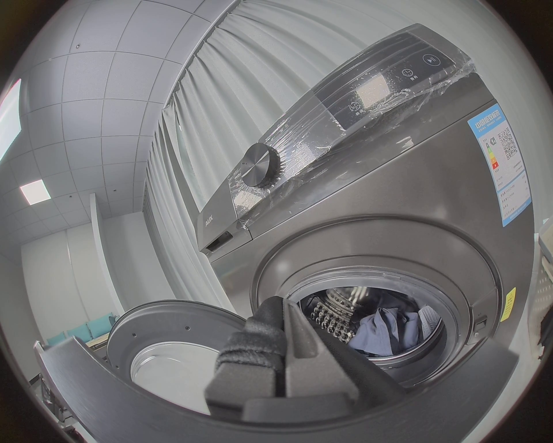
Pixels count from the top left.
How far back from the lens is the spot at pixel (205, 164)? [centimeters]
113.2 cm
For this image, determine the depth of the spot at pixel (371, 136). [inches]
4.5 in
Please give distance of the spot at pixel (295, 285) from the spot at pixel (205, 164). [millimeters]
1241 mm
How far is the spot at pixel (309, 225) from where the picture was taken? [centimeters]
17.8 cm
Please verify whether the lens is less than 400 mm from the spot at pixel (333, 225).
yes
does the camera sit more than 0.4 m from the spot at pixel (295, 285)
no
